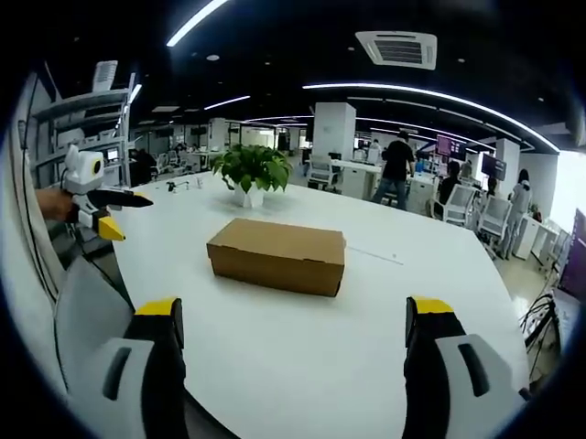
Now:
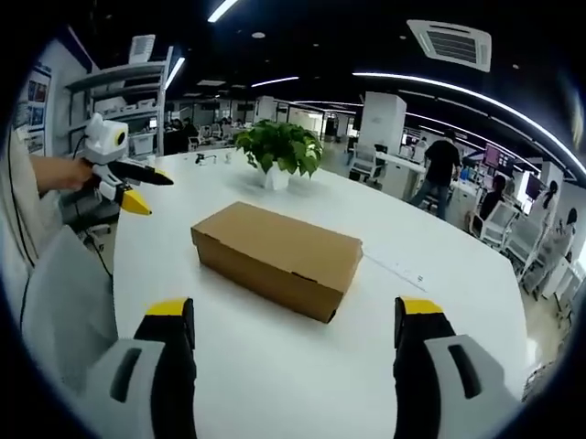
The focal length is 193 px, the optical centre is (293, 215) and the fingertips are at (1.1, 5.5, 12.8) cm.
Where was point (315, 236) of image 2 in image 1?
[308, 234]
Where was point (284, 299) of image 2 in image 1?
[295, 285]
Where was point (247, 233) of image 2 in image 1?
[257, 240]
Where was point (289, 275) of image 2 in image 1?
[301, 262]
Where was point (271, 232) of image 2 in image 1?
[275, 237]
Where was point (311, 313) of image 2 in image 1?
[320, 291]
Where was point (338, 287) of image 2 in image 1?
[340, 262]
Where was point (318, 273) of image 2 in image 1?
[322, 256]
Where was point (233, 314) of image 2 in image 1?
[252, 306]
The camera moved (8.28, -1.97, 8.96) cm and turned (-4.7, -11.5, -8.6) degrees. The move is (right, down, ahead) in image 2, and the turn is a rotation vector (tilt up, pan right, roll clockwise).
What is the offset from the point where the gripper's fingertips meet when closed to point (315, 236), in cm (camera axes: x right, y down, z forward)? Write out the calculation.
Same point in image 1: (308, 234)
Lens distortion: small
Corrected for the turn = (308, 234) rotated by (4.7, 11.5, 8.6) degrees = (346, 224)
Shift in x = 346 - 315 = 31 px
Pixels from centre = 346 - 293 = 53 px
Depth = (focal length · move right - pixels from centre · move ahead) / shift = (193 · 8.28 - 53 · 8.96) / 31 = (1598.04 - 474.88) / 31 = 1123.16 / 31 = 36.2 cm
Right of the camera = (x - centre x) · depth / focal length = (315 - 293) · 36.2 / 193 = 4.1 cm
Down from the camera = (y - centre y) · depth / focal length = (236 - 215) · 36.2 / 193 = 3.9 cm
Offset = (right, down, depth) - fingertips = (4.1, 3.9, 36.2) - (1.1, 5.5, 12.8) = (3.0, -1.6, 23.4) cm
Between the fingers? no
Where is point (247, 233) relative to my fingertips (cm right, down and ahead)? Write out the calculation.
Same point in image 1: (257, 240)
Lens distortion: small
Corrected for the turn = (257, 240) rotated by (4.7, 11.5, 8.6) degrees = (294, 221)
Shift in x = 294 - 247 = 47 px
Pixels from centre = 294 - 293 = 1 px
Depth = (focal length · move right - pixels from centre · move ahead) / shift = (193 · 8.28 - 1 · 8.96) / 47 = (1598.04 - 8.96) / 47 = 1589.08 / 47 = 33.8 cm
Right of the camera ≈ -8.2 cm
Down from the camera ≈ 3.2 cm
Offset = (right, down, depth) - fingertips = (-8.2, 3.2, 33.8) - (1.1, 5.5, 12.8) = (-9.3, -2.3, 21.0) cm
Between the fingers? no
